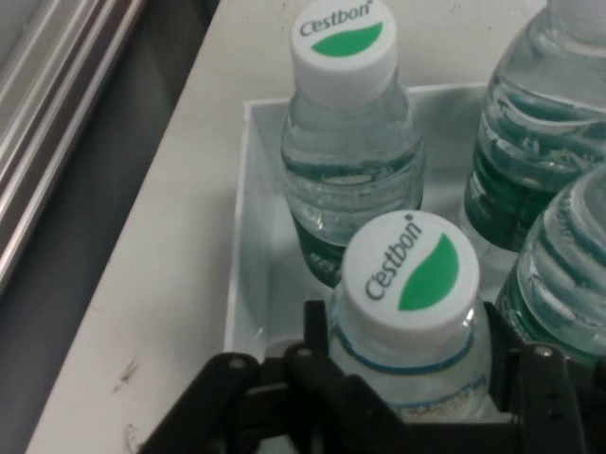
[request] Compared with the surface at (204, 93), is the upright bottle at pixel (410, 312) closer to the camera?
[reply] yes
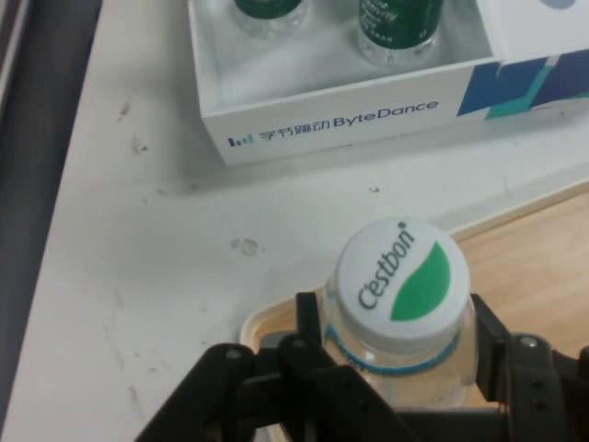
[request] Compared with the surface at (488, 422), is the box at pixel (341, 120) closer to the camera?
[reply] no
